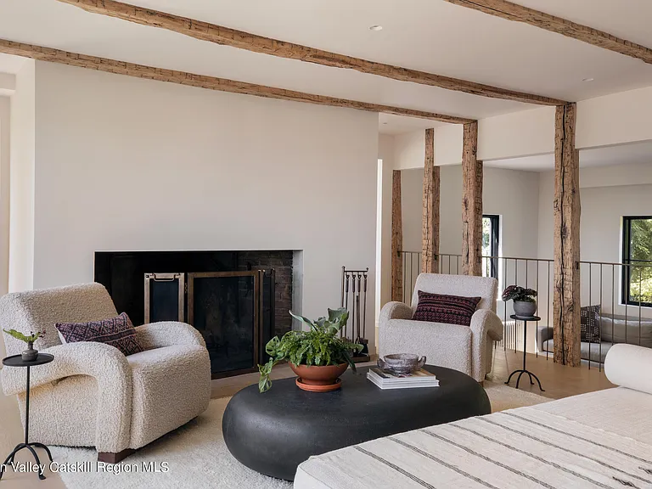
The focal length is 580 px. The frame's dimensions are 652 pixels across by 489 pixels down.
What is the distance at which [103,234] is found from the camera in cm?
437

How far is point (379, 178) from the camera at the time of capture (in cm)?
771

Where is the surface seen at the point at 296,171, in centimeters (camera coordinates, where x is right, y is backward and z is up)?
(-27, -533, 67)

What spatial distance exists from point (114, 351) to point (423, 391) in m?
1.56

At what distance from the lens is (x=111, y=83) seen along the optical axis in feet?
14.5

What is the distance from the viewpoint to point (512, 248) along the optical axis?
10.2 meters

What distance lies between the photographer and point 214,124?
486 centimetres

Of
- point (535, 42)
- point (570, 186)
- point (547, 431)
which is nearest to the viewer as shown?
point (547, 431)

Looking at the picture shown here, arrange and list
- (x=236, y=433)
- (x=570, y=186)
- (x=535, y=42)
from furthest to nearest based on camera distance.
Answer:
(x=570, y=186) → (x=535, y=42) → (x=236, y=433)

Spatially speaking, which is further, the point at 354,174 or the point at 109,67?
the point at 354,174

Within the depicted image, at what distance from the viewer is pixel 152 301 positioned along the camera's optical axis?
14.6 ft

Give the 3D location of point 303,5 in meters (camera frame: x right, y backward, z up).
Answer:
(-0.12, -3.18, 1.31)

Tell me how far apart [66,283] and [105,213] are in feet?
1.92

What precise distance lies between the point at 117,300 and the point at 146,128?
137 centimetres

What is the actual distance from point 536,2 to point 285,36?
4.93 feet

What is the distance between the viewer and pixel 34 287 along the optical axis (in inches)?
161

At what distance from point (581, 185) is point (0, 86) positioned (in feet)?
29.2

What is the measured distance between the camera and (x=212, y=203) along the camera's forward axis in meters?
4.86

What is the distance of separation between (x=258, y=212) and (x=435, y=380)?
259cm

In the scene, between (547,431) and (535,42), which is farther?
(535,42)

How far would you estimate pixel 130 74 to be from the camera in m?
4.41

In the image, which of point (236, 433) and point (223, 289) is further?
point (223, 289)

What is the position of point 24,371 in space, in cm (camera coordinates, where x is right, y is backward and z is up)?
(-153, -293, -64)
